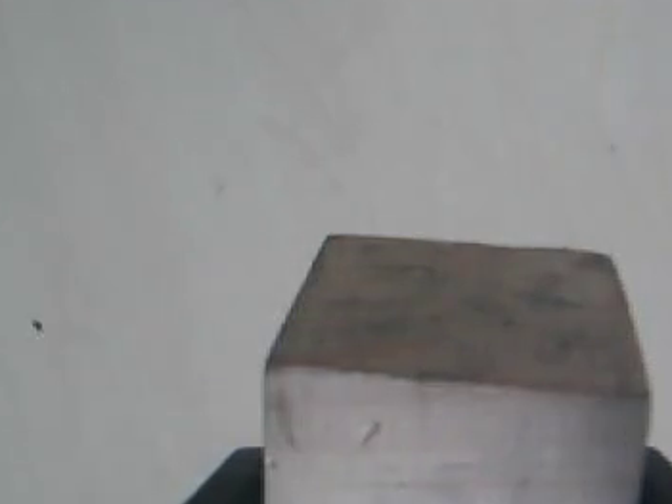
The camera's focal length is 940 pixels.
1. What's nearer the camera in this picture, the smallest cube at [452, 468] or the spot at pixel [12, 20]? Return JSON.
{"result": "smallest cube at [452, 468]"}
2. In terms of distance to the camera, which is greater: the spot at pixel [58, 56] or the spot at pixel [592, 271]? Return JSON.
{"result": "spot at pixel [58, 56]"}
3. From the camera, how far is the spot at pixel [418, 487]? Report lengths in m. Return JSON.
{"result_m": 0.092}
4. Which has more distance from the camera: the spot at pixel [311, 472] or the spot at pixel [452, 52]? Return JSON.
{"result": "spot at pixel [452, 52]"}
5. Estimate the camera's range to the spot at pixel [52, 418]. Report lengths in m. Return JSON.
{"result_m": 0.259}
